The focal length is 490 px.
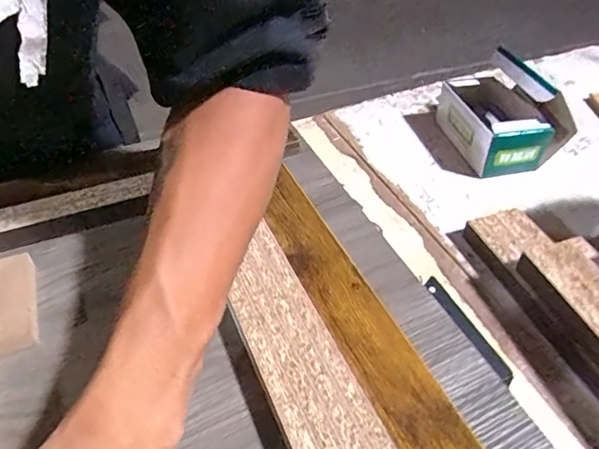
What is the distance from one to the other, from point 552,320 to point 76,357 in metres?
0.319

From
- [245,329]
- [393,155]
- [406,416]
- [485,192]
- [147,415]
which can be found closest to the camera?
[147,415]

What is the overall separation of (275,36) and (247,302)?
17.0 centimetres

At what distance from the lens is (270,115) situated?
0.971 ft

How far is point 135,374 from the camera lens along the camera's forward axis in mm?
240

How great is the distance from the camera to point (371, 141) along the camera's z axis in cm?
53.5

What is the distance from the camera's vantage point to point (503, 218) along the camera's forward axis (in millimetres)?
403

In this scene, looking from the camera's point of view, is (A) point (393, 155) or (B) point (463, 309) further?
(A) point (393, 155)

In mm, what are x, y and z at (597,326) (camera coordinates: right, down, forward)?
(185, 63, 302)

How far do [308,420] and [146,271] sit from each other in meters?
0.120

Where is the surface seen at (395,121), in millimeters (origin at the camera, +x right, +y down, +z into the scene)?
(110, -118, 559)

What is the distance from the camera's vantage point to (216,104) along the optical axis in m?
0.291

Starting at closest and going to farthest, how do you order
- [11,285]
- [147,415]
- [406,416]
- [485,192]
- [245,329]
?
[147,415]
[406,416]
[245,329]
[11,285]
[485,192]

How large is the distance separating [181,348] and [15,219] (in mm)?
229

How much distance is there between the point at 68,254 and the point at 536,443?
0.351 metres

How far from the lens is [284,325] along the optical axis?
1.038 ft

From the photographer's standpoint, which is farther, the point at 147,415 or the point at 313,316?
the point at 313,316

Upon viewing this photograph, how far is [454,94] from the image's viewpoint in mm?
496

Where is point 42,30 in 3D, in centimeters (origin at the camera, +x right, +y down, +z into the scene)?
(-11.5, -8.7, 22.1)

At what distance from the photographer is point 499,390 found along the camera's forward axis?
30.1 centimetres

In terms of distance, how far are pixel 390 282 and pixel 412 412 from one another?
116 mm

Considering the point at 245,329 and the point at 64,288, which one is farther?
the point at 64,288

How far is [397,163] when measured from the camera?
1.649ft
